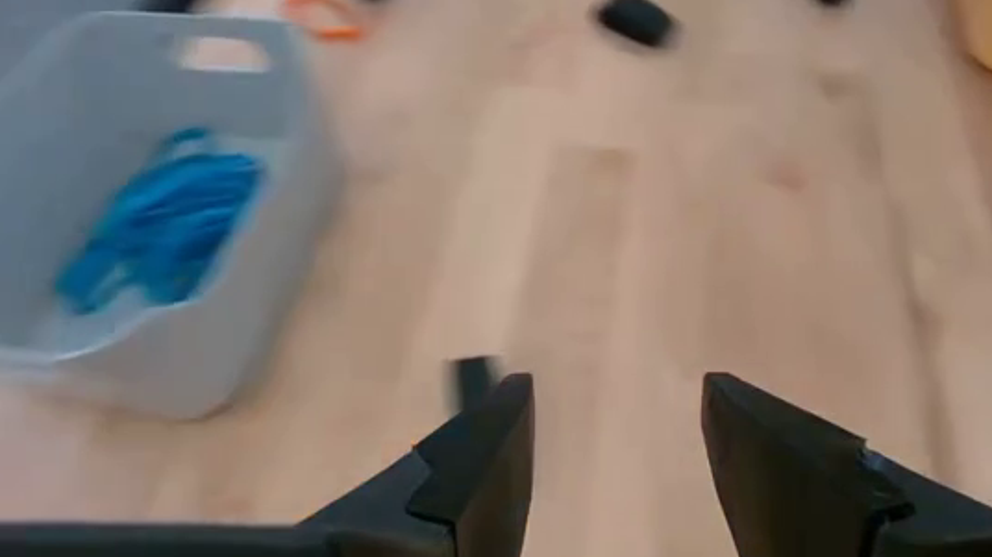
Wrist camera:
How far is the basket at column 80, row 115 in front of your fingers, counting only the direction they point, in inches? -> 9.4
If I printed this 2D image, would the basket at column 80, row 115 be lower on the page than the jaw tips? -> no
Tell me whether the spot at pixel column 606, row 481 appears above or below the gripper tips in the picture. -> below
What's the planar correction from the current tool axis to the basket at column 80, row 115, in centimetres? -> left 27.1 and up 4.3
